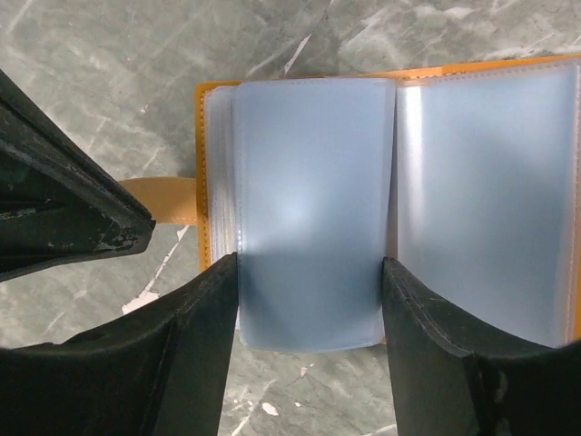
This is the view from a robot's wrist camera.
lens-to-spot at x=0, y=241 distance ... 11.9cm.
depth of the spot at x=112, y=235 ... 13.8cm.
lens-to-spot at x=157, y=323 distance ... 8.5cm.
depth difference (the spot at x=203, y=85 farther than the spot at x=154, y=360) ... 9.7cm.
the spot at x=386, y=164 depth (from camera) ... 13.3cm.
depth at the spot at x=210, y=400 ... 10.9cm.
